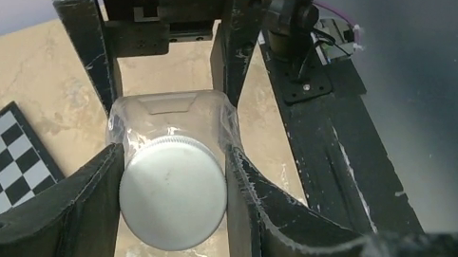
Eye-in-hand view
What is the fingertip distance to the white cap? 0.8 in.
